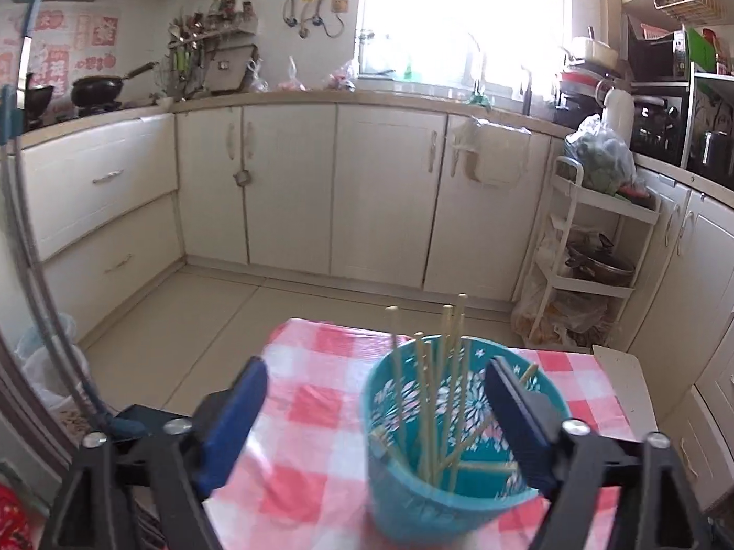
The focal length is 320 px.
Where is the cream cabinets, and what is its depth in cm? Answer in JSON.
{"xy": [376, 197], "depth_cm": 111.8}
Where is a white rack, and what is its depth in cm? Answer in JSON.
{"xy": [593, 285], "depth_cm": 85.7}
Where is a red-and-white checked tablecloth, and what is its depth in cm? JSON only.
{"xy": [313, 511], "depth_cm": 22.8}
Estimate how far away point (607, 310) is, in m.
0.977
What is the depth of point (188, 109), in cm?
102.8
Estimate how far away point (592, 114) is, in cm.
106.5
